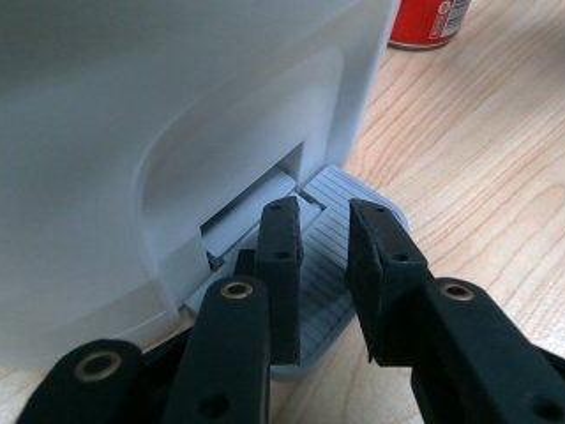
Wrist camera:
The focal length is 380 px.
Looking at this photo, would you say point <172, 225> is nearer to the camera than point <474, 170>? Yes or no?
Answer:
Yes
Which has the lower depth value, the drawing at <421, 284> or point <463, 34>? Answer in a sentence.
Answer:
I can't tell, because I don't see any drawing.
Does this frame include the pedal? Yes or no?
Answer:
Yes
